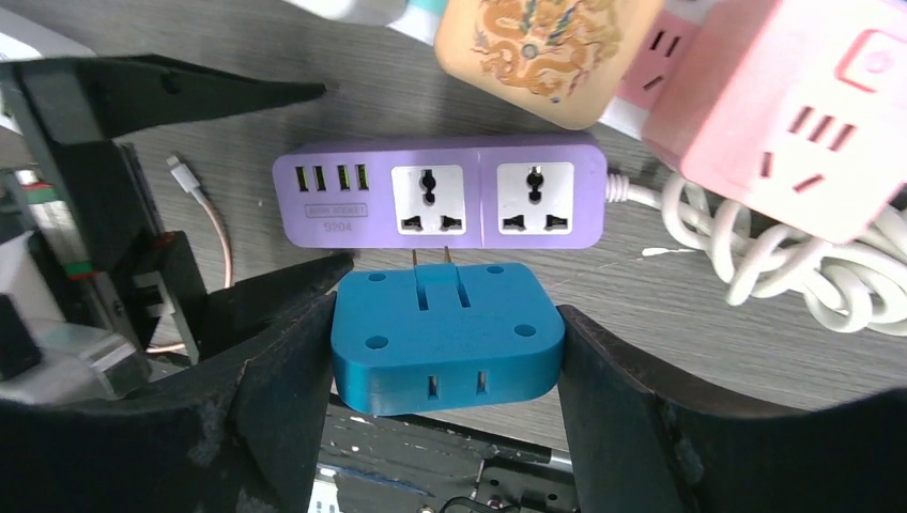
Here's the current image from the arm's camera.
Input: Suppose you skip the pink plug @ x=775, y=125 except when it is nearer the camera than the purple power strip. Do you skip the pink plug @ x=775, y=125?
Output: no
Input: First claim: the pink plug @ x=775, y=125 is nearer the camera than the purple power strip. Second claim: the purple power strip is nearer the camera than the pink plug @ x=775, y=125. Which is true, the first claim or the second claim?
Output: the first claim
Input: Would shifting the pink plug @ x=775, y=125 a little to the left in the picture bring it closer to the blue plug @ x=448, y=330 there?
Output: yes
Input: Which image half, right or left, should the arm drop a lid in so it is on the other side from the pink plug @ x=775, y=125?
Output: left
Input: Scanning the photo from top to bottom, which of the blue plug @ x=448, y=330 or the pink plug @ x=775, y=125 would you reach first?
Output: the pink plug
